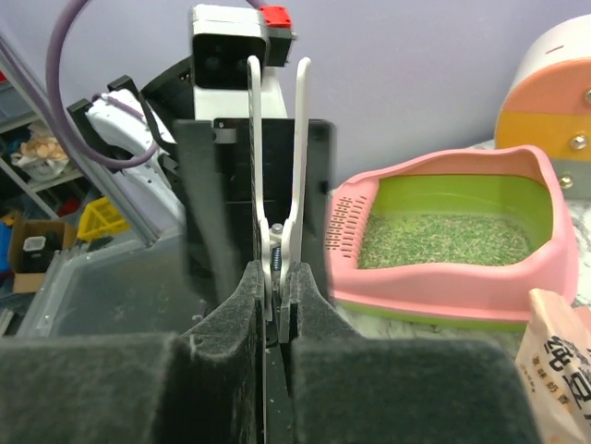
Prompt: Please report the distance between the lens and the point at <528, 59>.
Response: It's about 22.9 in away.

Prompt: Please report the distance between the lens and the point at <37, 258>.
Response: It's about 71.2 in away.

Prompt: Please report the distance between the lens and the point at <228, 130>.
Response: It's about 8.4 in away.

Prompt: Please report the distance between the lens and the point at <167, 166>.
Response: It's about 14.5 in away.

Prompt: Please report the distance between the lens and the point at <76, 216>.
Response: It's about 94.5 in away.

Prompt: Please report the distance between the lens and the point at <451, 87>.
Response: It's about 29.3 in away.

